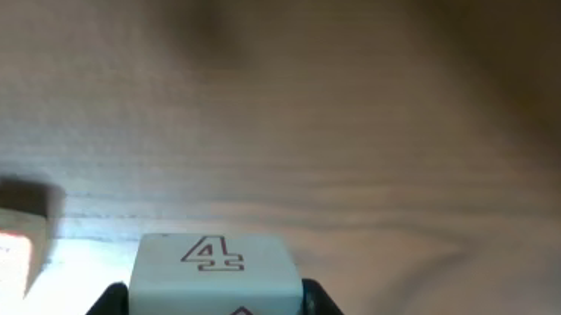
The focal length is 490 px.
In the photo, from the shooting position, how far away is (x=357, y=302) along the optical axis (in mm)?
242

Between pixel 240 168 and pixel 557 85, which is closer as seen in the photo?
pixel 240 168

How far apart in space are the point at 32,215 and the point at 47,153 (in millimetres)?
28

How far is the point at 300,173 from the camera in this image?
22.7cm

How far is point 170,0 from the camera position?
20.4 cm

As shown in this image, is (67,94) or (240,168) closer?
(67,94)

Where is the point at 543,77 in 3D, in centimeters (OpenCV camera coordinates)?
(12.2, -3.8, 25.0)

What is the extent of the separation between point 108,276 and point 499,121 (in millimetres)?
195

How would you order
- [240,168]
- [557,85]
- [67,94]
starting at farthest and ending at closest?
[557,85]
[240,168]
[67,94]

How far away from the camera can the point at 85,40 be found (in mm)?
197

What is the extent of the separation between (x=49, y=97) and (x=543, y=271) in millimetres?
249

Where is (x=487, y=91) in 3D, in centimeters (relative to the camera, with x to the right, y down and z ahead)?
(9.5, -3.1, 24.4)

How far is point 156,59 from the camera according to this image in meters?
0.205

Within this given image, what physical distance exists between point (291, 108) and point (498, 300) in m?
0.141

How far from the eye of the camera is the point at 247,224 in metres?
0.224

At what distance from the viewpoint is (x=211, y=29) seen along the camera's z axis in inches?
8.24

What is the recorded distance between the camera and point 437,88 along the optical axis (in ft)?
0.780

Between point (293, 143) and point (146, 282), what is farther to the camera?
point (293, 143)

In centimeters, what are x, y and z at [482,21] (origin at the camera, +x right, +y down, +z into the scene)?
(9.1, -6.2, 23.9)

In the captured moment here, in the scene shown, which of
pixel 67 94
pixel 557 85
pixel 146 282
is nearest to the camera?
pixel 146 282

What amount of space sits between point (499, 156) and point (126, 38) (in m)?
0.181

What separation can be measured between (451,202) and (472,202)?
0.011 metres

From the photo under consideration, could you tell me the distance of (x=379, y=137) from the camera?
0.234m
